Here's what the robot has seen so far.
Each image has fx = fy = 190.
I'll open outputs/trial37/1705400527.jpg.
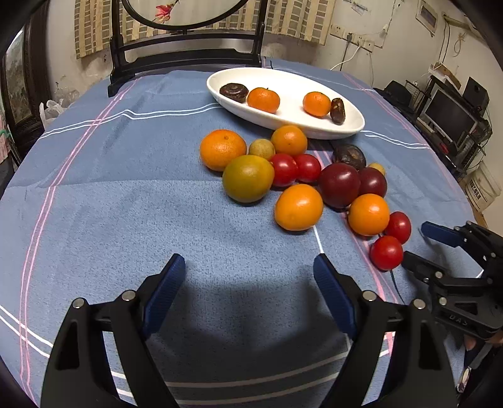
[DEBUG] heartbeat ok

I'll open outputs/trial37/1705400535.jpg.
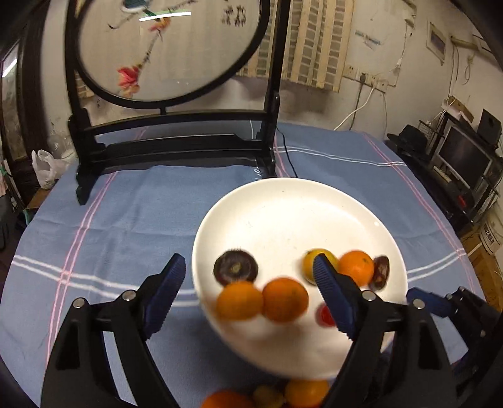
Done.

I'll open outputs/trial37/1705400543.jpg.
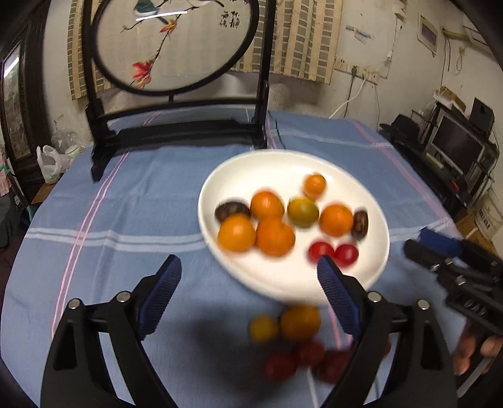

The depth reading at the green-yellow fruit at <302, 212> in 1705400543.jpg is 222 mm.
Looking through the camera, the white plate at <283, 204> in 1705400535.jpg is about 264 mm away.
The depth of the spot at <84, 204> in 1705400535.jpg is 241 mm.
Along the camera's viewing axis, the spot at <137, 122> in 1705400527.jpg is 221 mm out.
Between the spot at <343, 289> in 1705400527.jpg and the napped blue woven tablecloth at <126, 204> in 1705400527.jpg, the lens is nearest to the spot at <343, 289> in 1705400527.jpg.
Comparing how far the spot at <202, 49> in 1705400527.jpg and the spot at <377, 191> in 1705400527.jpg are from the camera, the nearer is the spot at <377, 191> in 1705400527.jpg.
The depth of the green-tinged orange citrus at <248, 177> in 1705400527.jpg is 139 mm.
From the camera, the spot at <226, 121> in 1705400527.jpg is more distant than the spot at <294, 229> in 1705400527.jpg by 92 mm.
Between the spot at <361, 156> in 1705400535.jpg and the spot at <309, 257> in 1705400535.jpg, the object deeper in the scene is the spot at <361, 156> in 1705400535.jpg.
